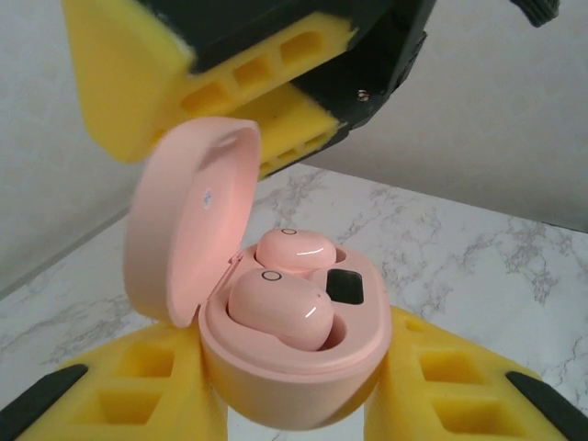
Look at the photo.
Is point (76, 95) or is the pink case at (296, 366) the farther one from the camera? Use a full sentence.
Of point (76, 95) and the pink case at (296, 366), the one sitting further away is point (76, 95).
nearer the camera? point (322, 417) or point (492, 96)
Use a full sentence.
Checking point (322, 417) against point (492, 96), the one with less depth is point (322, 417).
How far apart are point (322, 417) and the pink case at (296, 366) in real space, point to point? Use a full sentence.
Taking depth into account, point (322, 417) and the pink case at (296, 366) are 0.6 inches apart.
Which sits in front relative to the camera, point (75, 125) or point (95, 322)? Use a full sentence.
In this photo, of point (75, 125) and point (95, 322), the one closer to the camera is point (95, 322).
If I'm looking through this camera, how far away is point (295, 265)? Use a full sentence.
The picture puts point (295, 265) at a depth of 3.6 inches.
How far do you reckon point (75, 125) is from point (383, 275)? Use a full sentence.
The vector from point (75, 125) to point (383, 275) has a length of 18.9 inches.
